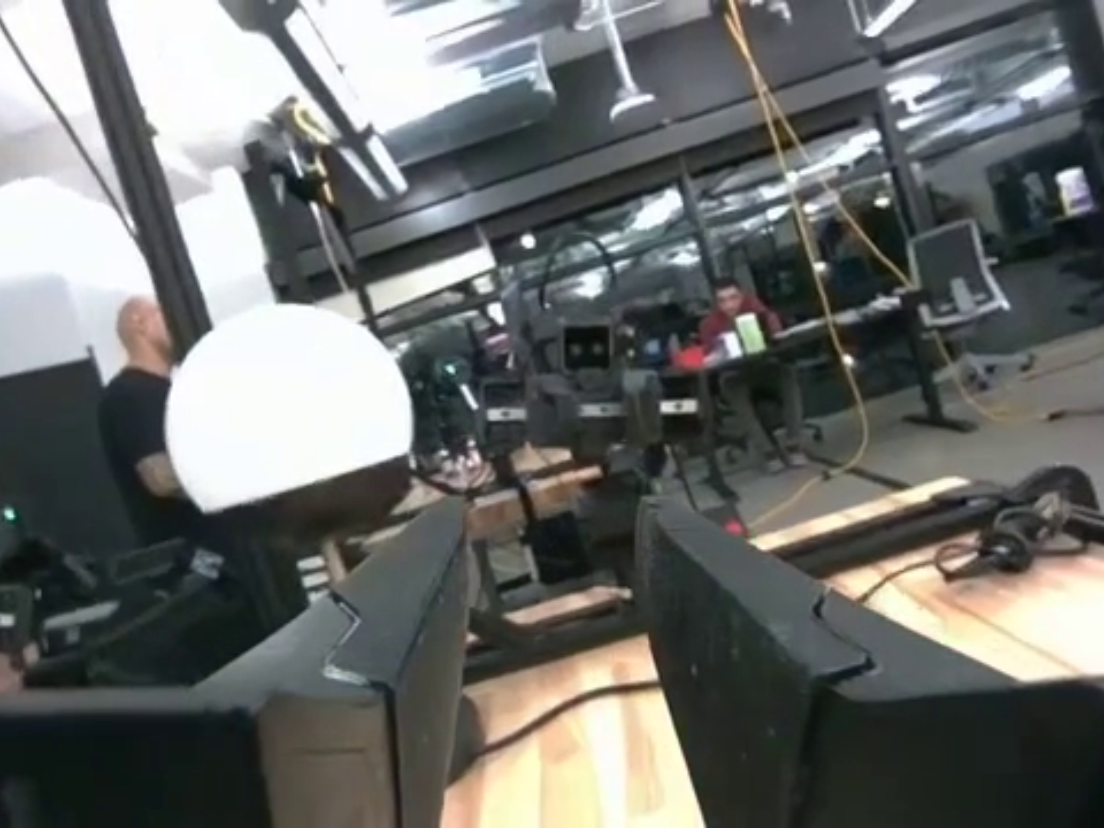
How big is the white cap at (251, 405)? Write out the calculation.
Physical size ≈ 18.4 cm
Edges: (167, 432), (393, 361)
Size in pixels = √((393 − 167)² + (432 − 361)²) = 237 px
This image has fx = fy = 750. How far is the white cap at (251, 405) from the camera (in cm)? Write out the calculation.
Depth = focal length × physical size / size in pixels = 750 × 18.4 / 237 = 58.2 cm
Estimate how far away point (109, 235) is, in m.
3.608
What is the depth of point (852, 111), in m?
4.763
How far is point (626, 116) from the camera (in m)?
4.919
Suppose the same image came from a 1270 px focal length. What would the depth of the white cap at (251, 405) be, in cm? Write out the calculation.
Depth = focal length × physical size / size in pixels = 1270 × 18.4 / 237 = 98.6 cm
